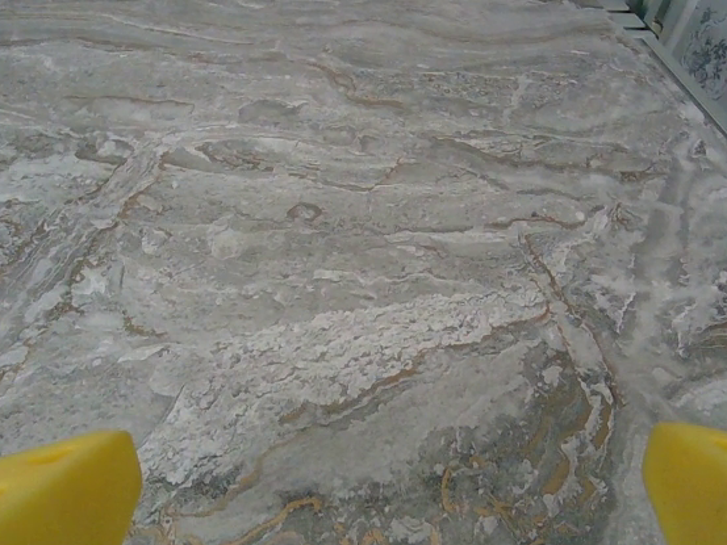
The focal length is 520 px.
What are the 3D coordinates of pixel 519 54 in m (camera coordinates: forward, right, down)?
(0.319, 0.100, -0.140)

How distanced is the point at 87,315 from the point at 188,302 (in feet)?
0.12

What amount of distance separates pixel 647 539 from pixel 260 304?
0.476 feet

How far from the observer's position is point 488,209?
22.9 cm

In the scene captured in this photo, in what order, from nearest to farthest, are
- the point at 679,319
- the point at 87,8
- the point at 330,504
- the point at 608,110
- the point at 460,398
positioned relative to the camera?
the point at 330,504, the point at 460,398, the point at 679,319, the point at 608,110, the point at 87,8

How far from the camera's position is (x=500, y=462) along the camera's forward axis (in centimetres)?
15.9

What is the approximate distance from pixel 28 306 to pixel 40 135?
106 mm

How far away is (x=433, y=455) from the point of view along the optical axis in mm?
160

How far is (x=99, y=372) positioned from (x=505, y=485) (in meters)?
0.14

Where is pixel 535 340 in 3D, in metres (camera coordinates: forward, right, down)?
(0.187, 0.063, 0.025)

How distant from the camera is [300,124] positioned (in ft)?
0.87

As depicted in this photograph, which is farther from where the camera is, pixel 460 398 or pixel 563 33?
pixel 563 33

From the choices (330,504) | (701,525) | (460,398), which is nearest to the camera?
(701,525)

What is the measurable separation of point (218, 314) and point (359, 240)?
0.06 m

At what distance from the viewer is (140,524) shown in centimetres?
14.6

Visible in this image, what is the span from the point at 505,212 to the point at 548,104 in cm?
9.8

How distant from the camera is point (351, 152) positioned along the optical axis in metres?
0.25

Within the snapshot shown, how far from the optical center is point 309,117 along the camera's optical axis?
0.27 m

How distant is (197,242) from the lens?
0.695 ft

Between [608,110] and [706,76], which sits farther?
[706,76]

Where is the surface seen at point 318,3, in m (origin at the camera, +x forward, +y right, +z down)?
(0.352, -0.031, -0.188)

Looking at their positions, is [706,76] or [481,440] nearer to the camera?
[481,440]

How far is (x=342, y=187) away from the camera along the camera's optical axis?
0.772 ft
